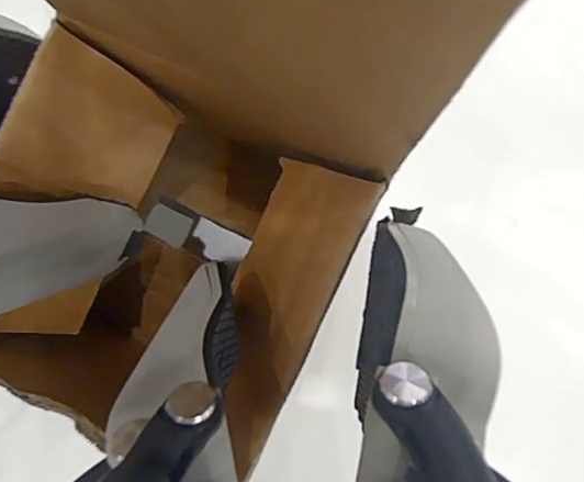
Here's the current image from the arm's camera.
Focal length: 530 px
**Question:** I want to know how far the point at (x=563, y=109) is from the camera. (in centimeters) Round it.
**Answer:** about 19 cm

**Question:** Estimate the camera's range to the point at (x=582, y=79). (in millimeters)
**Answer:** about 189 mm

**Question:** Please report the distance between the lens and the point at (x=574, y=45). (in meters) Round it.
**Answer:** about 0.19 m

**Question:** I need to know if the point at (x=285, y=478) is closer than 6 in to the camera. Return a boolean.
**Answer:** false

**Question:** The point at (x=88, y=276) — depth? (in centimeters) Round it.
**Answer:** about 14 cm

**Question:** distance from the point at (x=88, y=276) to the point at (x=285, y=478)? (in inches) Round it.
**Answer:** about 4 in

